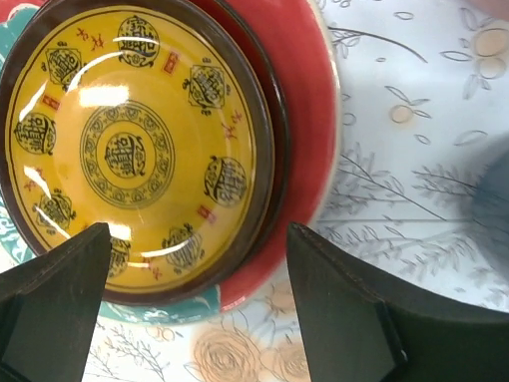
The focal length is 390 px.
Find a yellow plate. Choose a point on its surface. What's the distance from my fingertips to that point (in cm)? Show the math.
Where the fingertips would meet: at (197, 232), depth ≈ 14.9 cm
Yellow plate: at (131, 128), depth ≈ 19.2 cm
Ahead = object depth - fingertip depth = 19.2 - 14.9 = 4.3 cm
Right of the fingertips ≈ -3.3 cm
Down from the fingertips ≈ -4.5 cm
Distance = √(ahead² + right² + down²) = √(4.3² + (-3.3)² + (-4.5)²) = 7.0 cm
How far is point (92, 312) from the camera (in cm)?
12.6
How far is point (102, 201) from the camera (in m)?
0.20
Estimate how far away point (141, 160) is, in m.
0.19
